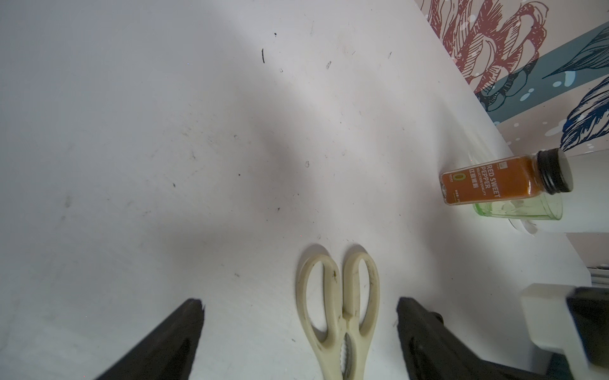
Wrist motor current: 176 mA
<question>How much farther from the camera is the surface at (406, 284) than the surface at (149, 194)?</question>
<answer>96 millimetres.</answer>
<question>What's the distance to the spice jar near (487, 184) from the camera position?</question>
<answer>247 millimetres.</answer>
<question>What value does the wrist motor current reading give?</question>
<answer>176 mA.</answer>
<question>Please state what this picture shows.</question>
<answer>The picture shows a pale work surface with a pair of cream-handled scissors, a small bottle with an orange-brown label or contents, and two dark gripper fingers at the lower edge.</answer>
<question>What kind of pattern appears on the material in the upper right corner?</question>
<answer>A floral and leaf pattern.</answer>
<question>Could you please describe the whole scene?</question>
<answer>A light-coloured surface with scattered dark specks fills most of the view, and a pair of cream-handled scissors lies near the bottom between two dark gripper fingers. On the right are a small orange-brown bottle with a black cap and a greenish clear container. Patterned material appears in the upper right corner, and a white and black object is partly visible at the lower right.</answer>
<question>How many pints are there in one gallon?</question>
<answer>There are eight pints in one gallon.</answer>
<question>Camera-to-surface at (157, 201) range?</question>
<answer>133 millimetres.</answer>
